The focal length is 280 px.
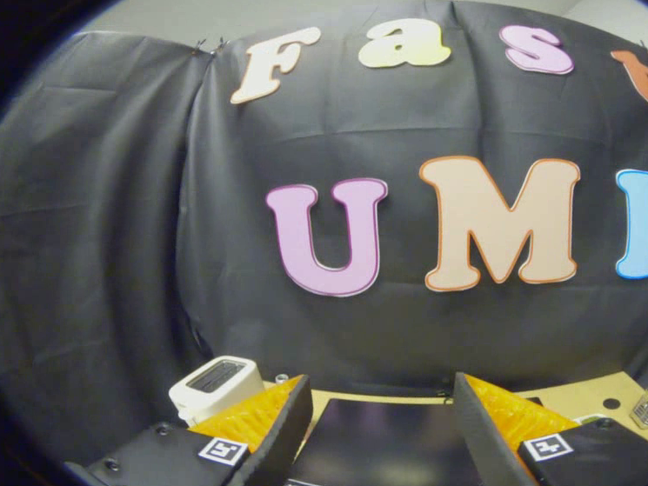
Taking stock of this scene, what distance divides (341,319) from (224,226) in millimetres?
435

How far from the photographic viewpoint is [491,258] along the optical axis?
0.508 m

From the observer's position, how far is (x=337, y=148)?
0.631 m

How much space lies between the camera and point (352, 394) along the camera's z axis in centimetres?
68.8

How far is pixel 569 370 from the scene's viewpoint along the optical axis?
0.438 m

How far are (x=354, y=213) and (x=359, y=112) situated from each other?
0.918 feet

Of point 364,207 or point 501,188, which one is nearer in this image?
point 501,188

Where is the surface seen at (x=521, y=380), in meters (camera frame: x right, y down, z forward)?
(0.467, 0.387, 0.493)

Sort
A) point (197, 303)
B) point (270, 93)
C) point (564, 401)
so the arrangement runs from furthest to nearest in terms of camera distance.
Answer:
point (197, 303), point (270, 93), point (564, 401)

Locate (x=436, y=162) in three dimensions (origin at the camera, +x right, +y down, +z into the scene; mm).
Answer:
(219, -195, 527)

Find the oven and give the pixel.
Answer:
(389,456)

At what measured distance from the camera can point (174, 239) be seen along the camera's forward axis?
2.707 feet

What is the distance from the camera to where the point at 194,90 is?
814 millimetres

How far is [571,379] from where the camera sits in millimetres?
433

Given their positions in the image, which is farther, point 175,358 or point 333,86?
point 175,358

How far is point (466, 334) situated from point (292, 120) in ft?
2.420

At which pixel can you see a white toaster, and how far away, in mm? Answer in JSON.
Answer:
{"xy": [215, 386], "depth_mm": 484}

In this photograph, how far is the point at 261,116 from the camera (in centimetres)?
72.1

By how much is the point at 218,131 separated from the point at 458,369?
100.7cm
